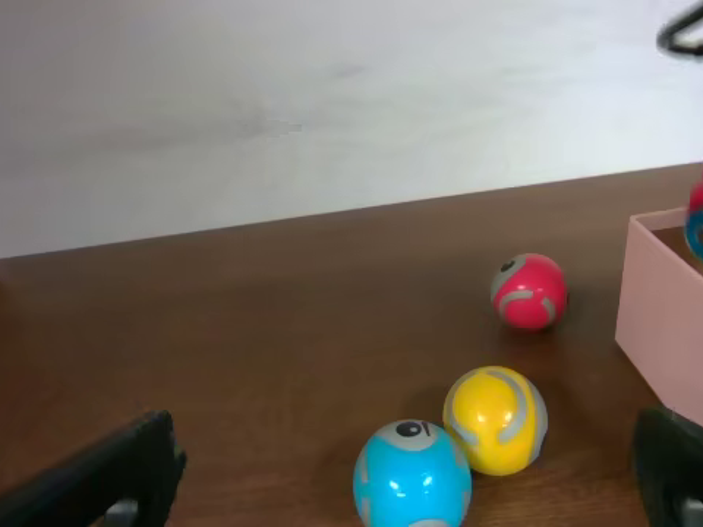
If the robot turns its camera a little to the right, does the red ball at (x=530, y=290) move toward the middle of the view?
Answer:
yes
Scanning the photo from top to bottom, do you reach the red ball at (x=530, y=290) after the yellow ball at (x=494, y=404)?
Answer:
no
The red ball at (x=530, y=290) would vanish from the frame earliest under a pan in which direction, right or left?
Answer:
left
Suppose the gripper picks items starting from the bottom of the frame and working up. Which of the red ball at (x=530, y=290) or the yellow ball at (x=494, y=404) does it pick first?
Answer:
the yellow ball
